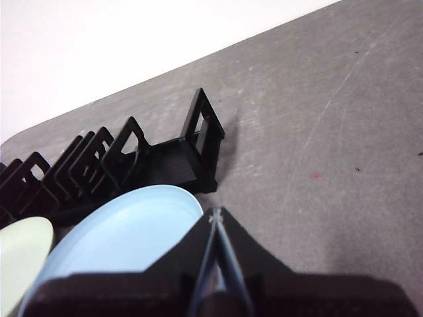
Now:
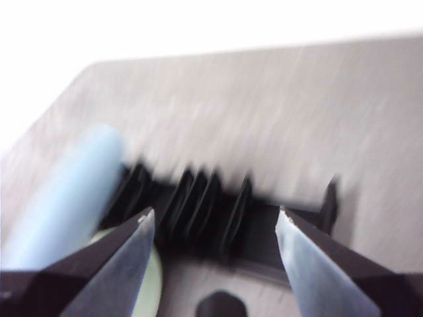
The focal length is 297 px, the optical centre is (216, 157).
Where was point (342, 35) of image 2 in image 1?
[220, 46]
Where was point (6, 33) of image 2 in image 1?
out of view
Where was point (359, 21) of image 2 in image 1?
[229, 32]
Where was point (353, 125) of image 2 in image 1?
[232, 84]
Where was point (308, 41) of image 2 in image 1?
[196, 58]
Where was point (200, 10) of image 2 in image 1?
[103, 58]
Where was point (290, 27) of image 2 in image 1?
[179, 52]
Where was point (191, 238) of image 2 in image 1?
[74, 176]
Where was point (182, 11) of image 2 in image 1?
[88, 63]
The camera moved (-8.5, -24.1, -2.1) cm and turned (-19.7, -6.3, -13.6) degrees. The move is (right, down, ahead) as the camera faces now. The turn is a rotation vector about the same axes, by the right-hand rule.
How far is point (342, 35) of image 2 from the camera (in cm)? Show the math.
Same point in image 1: (220, 46)
Lens distortion: small
Corrected for the turn = (220, 46) rotated by (19.7, 6.3, 13.6) degrees = (304, -86)
Shift in y = -86 − 35 = -121 px
Pixels from centre = -86 − 157 = -243 px
Depth = (focal length × move down − pixels from centre × move ahead) / shift = (297 × (-24.1) − (-243) × (-2.1)) / (-121) = (-7157.7 − 510.3) / (-121) = -7668 / (-121) = 63.4 cm
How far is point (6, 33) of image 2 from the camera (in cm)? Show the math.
Same point in image 1: out of view, so can't triangulate
Estimated depth ≈ 85.8 cm
